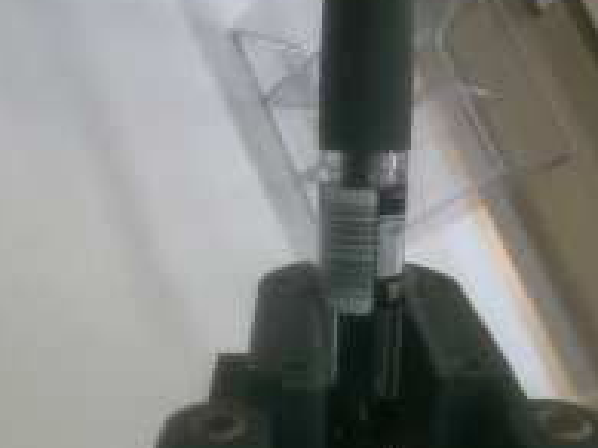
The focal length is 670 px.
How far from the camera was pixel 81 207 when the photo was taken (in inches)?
8.16

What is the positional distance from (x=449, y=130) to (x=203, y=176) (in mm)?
96

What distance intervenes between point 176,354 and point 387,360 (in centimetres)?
13.4

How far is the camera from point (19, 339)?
0.170 metres

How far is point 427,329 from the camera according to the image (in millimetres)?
80

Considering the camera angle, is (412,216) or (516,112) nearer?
(412,216)

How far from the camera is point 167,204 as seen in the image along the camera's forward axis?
23.7cm

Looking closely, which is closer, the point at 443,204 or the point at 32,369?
the point at 32,369

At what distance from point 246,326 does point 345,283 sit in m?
0.162

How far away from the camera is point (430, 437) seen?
0.241ft

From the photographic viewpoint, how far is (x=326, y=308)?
83 millimetres

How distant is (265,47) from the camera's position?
313 mm

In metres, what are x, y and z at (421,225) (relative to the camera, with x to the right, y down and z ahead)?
(0.052, 0.001, 0.286)

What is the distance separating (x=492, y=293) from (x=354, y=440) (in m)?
0.361

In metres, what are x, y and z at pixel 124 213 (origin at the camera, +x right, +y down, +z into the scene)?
(-0.057, -0.003, 0.219)

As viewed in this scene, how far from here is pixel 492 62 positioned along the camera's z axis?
12.21 inches

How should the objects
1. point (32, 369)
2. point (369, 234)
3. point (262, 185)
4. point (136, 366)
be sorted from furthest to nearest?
point (262, 185), point (136, 366), point (32, 369), point (369, 234)
